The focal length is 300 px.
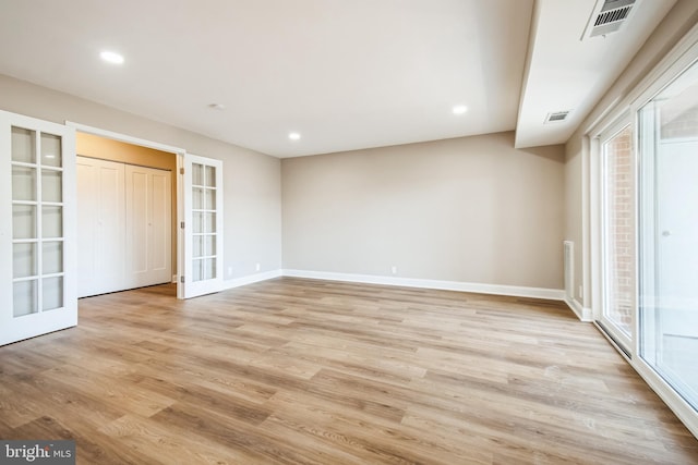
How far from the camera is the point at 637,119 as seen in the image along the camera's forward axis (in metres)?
2.29

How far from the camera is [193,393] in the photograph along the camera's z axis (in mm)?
2010

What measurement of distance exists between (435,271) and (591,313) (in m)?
2.19

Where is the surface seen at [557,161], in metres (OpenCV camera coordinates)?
(3.09, -1.05, 4.44)

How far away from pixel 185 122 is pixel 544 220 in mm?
5436

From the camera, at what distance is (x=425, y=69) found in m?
2.78

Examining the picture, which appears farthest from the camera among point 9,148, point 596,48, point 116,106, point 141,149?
point 141,149

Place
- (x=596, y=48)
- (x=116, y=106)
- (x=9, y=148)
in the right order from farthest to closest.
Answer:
(x=116, y=106), (x=9, y=148), (x=596, y=48)

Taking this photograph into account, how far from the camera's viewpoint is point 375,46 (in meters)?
2.42

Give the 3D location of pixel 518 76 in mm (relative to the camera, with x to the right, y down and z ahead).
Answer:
(1638, -1507, 2904)

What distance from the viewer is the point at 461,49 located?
2.46 metres

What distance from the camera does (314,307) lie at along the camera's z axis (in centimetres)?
409

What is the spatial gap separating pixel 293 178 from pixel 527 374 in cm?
538

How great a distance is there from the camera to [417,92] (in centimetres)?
325

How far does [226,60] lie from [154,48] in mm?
545

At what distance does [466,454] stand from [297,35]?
287 cm

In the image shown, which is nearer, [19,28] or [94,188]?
[19,28]

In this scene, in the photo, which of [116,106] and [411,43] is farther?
[116,106]

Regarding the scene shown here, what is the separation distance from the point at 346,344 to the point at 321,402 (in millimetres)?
935

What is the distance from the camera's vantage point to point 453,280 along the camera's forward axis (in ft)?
16.6

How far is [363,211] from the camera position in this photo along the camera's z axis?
5797 millimetres

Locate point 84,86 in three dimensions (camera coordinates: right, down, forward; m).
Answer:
(-2.74, -1.51, 3.11)

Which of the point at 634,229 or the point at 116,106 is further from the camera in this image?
the point at 116,106
